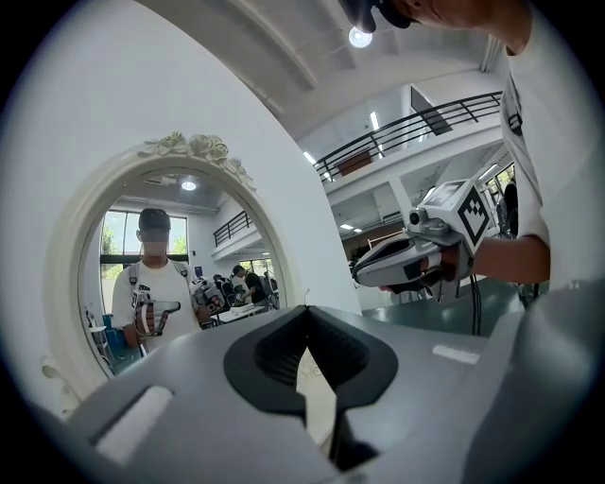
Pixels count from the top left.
Give the 3D distance separating the surface at column 230, row 147 and the surface at column 373, row 118.
a. 502.9 cm
b. 833.0 cm
c. 183.3 cm
d. 303.6 cm
Answer: a.
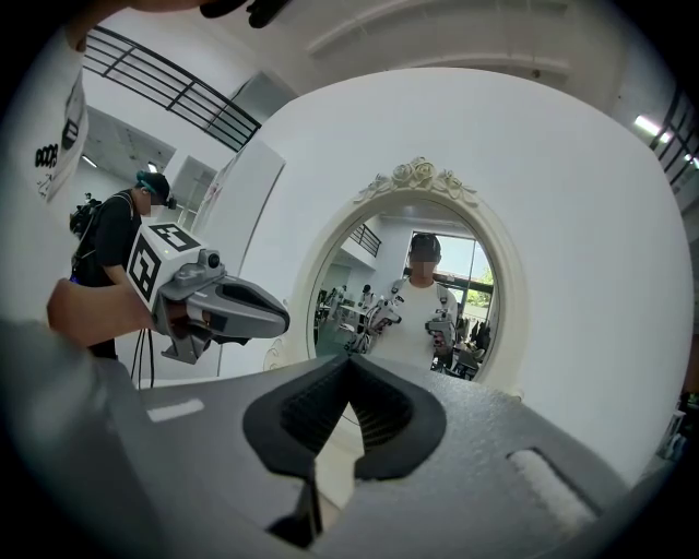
Give the 3D distance separating the surface at column 376, row 202 and the surface at column 272, row 304.
a. 57.9 cm
b. 13.5 cm
c. 35.7 cm
d. 22.0 cm
Answer: c.
